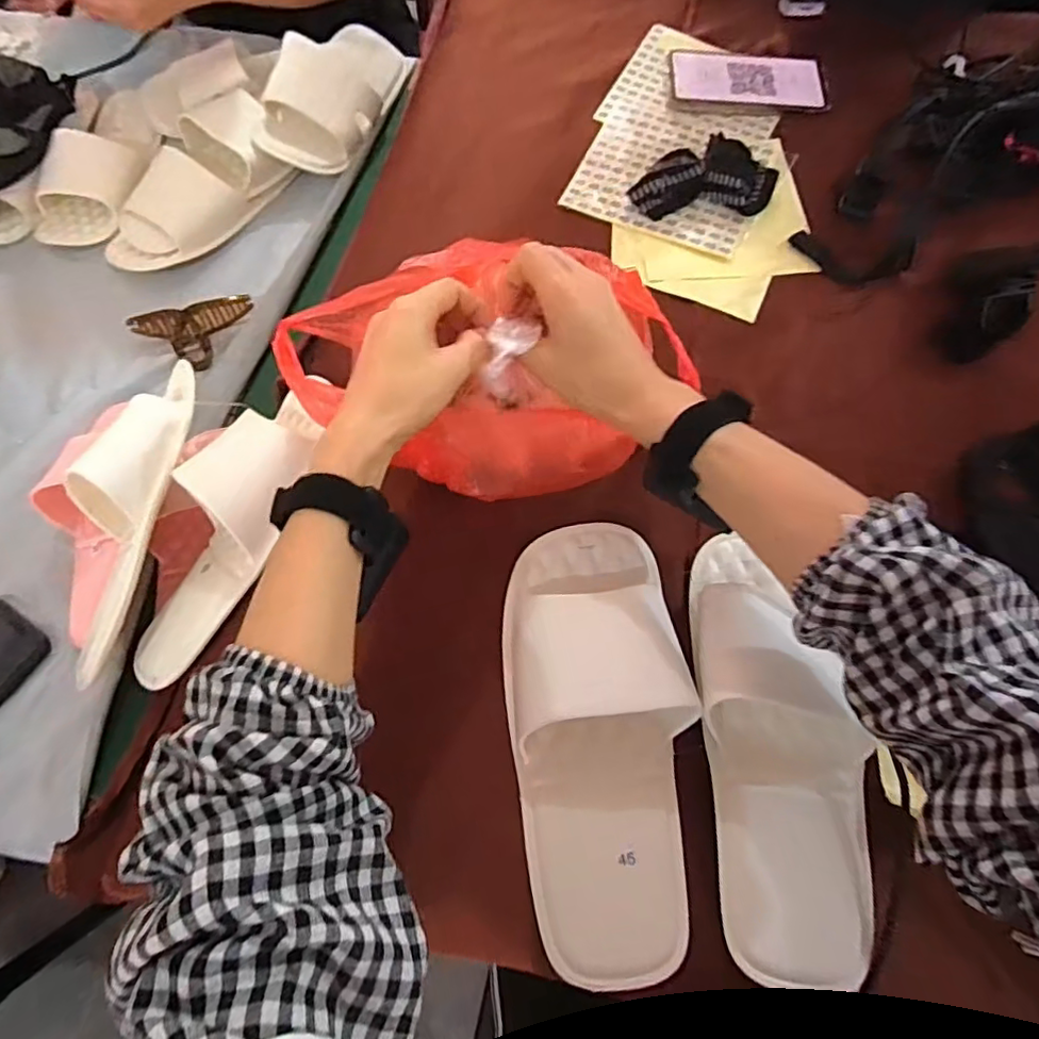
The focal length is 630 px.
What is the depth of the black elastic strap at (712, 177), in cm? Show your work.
Edges: (630, 188), (778, 180)
True span ~ 13.9 cm
Span in the image = sqrt((778 - 630)**2 + (188 - 180)**2) = 148 px
Depth = focal length * true span / span in the image = 630 * 13.9 / 148 = 59.2 cm
